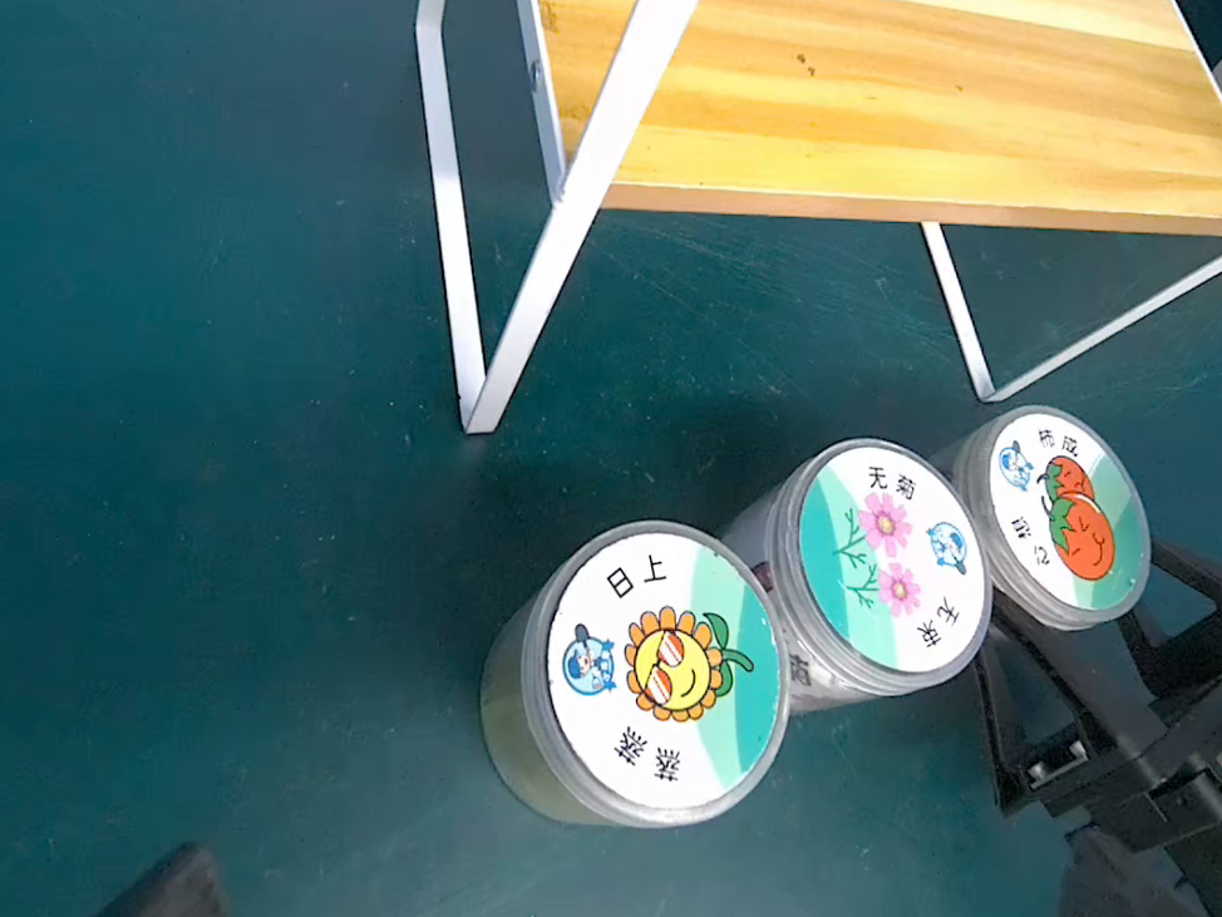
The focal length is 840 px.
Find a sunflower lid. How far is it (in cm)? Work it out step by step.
Position in the image: (661, 631)
Edges: (547, 667), (783, 667)
Apparent size = 783 - 547 = 236 px
Real size ≈ 7.3 cm
Distance = focal length * real size / apparent size = 840 * 7.3 / 236 = 26.0 cm
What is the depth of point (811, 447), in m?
0.392
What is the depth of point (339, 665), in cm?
29.0
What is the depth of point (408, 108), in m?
0.383
